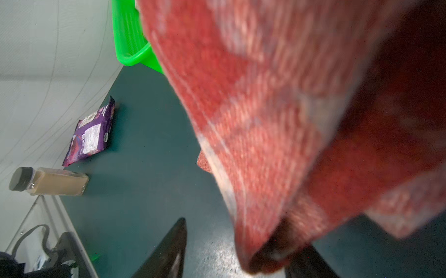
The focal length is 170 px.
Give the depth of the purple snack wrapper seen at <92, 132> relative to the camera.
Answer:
16.7 inches
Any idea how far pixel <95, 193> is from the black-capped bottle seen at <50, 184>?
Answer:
3.1 inches
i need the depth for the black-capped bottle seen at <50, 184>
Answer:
13.9 inches
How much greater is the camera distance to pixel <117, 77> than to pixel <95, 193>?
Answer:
5.5 inches
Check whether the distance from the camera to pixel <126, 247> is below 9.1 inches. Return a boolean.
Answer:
false
